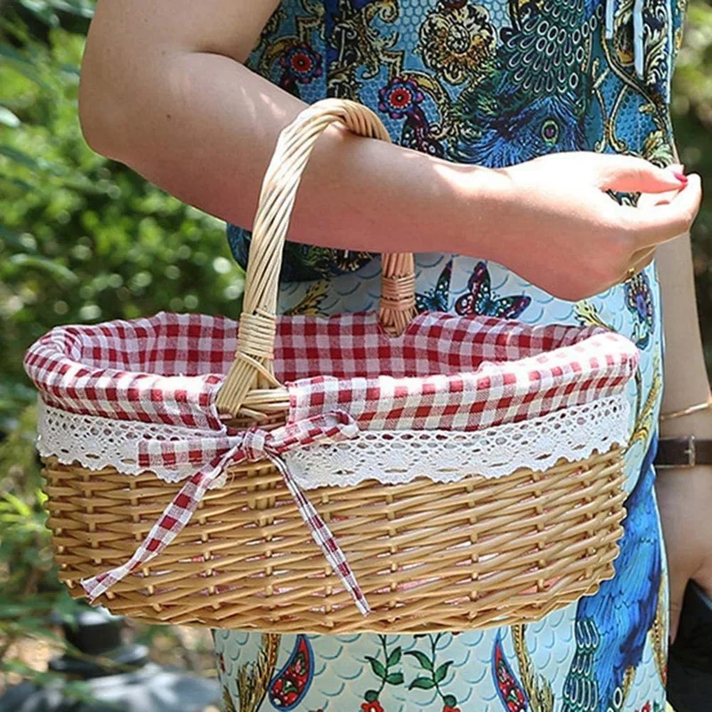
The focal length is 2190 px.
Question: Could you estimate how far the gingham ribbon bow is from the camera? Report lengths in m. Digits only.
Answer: 1.26

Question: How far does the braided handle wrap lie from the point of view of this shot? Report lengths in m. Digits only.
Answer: 1.27

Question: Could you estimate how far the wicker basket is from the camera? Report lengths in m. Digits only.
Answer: 1.29

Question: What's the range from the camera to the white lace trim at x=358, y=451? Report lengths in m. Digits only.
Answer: 1.27

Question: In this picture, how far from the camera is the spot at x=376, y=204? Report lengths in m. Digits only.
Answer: 1.33

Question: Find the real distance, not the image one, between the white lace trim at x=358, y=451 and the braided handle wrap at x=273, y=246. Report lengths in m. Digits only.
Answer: 0.13

